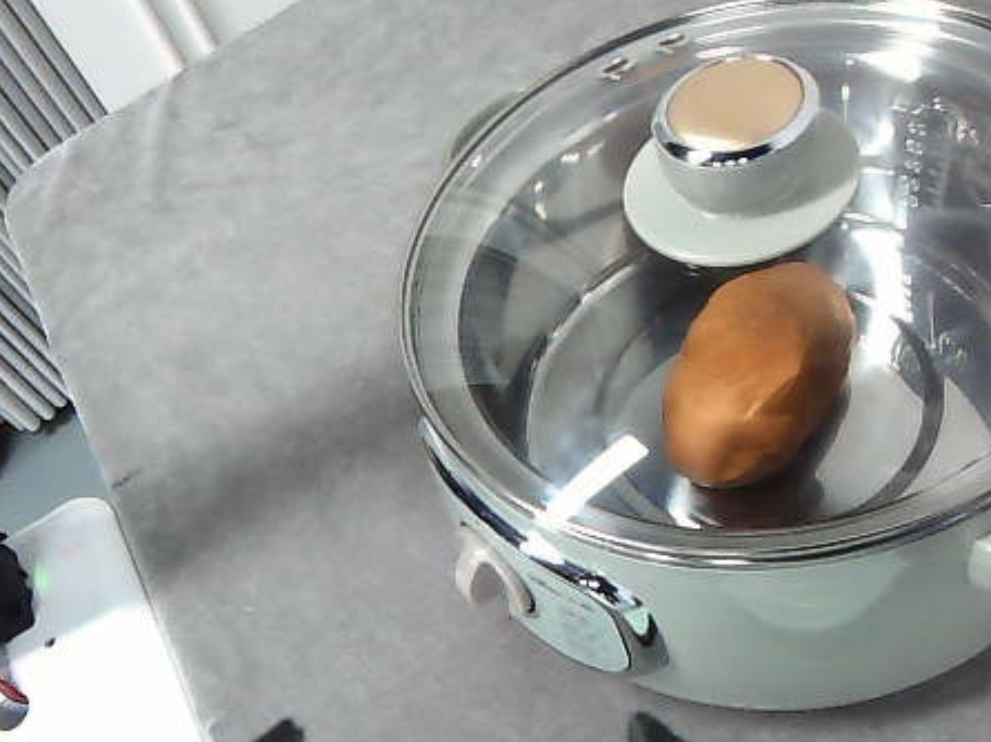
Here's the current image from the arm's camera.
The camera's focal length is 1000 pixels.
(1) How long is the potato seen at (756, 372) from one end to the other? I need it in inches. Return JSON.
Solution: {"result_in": 3.5}
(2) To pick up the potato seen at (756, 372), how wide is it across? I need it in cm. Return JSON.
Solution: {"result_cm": 6.3}
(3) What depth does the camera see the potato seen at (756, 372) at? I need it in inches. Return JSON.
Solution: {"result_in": 13.8}
